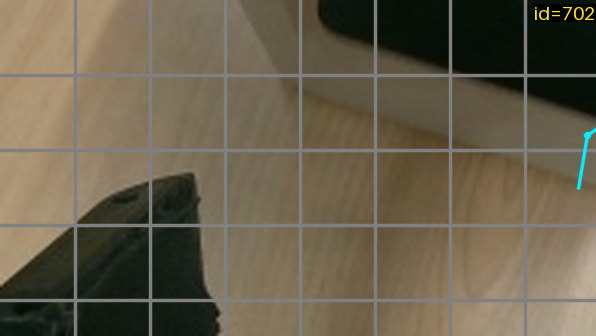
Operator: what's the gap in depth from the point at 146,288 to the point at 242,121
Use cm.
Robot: roughly 17.8 cm
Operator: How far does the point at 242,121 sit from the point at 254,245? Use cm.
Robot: roughly 4.8 cm
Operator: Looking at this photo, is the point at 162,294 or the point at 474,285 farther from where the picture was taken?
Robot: the point at 474,285
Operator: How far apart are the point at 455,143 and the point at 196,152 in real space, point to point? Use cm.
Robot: roughly 9.8 cm
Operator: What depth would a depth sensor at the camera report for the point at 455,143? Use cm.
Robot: roughly 24.7 cm
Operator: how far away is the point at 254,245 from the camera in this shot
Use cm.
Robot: roughly 25.0 cm
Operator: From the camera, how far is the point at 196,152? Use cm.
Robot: roughly 26.2 cm
